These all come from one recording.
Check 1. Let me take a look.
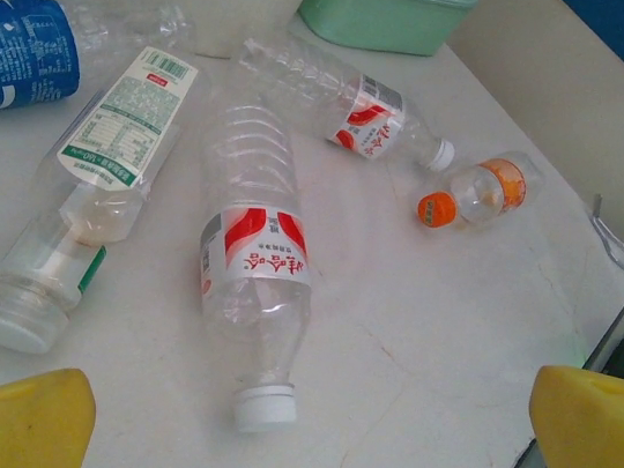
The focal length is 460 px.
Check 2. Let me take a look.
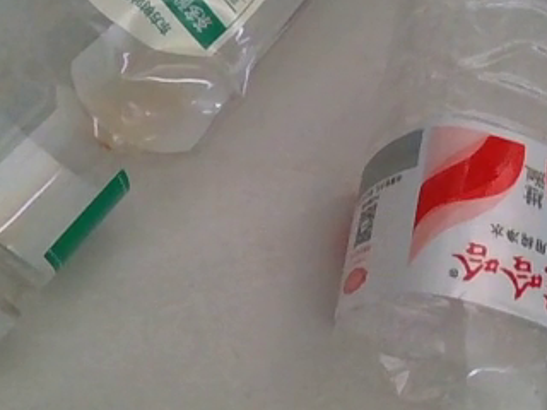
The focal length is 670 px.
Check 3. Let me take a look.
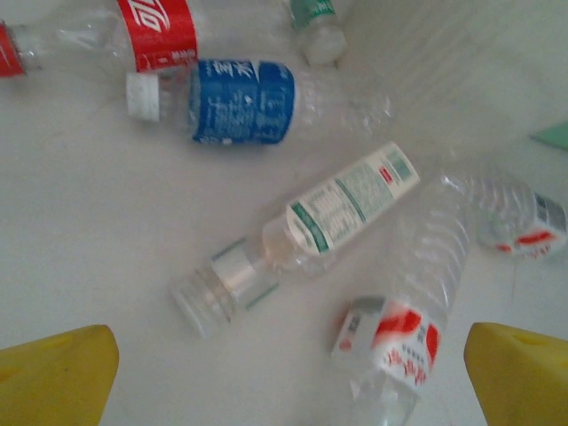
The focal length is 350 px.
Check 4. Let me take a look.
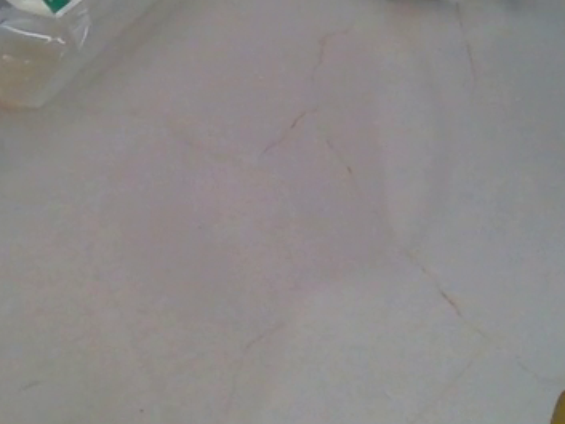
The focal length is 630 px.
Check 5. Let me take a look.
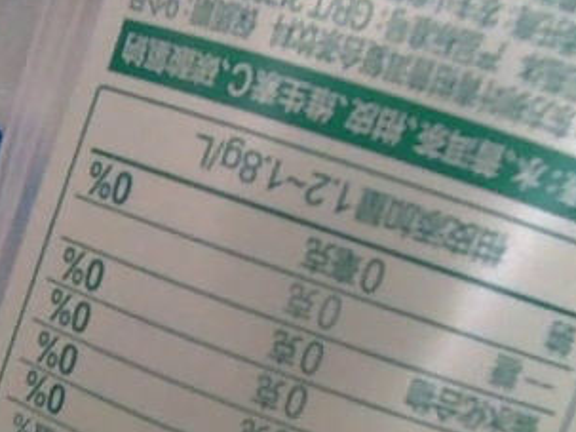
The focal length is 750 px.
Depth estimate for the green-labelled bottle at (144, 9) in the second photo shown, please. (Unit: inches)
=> 6.0in
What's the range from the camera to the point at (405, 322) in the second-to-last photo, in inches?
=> 11.1in
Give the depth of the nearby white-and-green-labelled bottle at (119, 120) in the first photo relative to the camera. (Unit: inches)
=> 10.0in
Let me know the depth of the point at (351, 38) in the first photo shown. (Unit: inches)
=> 20.7in
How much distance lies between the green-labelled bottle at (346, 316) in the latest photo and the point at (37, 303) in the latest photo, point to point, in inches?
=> 1.1in
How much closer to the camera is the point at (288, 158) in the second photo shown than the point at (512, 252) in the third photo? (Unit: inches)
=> 5.1in
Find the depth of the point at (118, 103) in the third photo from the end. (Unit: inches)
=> 10.3in
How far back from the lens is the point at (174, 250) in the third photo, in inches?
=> 9.8in
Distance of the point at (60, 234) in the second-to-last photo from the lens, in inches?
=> 9.0in
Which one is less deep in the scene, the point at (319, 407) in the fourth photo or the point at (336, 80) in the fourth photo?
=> the point at (319, 407) in the fourth photo
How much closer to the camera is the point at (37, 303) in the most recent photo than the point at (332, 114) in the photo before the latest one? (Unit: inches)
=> 9.9in
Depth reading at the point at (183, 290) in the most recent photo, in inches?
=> 2.3in
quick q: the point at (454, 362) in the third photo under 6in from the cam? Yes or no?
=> no
